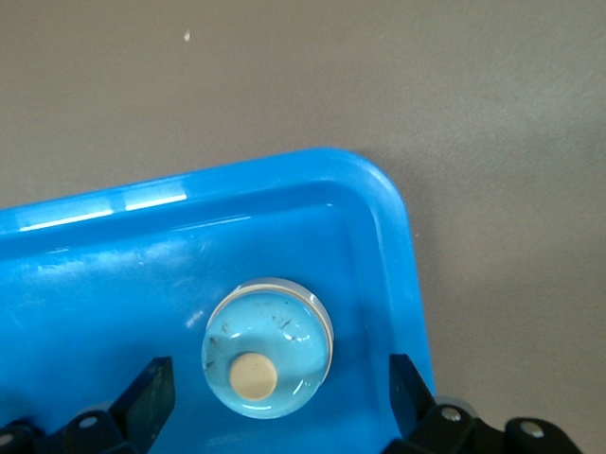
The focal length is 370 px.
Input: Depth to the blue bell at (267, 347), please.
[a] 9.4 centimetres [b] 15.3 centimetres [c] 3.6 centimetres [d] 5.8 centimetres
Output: [b]
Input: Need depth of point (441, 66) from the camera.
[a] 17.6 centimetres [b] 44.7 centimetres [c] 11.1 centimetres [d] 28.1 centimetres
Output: [a]
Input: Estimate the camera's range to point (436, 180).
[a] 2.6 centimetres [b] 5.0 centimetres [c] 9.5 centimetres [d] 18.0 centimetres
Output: [d]
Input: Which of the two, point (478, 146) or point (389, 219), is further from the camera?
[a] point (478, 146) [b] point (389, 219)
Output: [a]
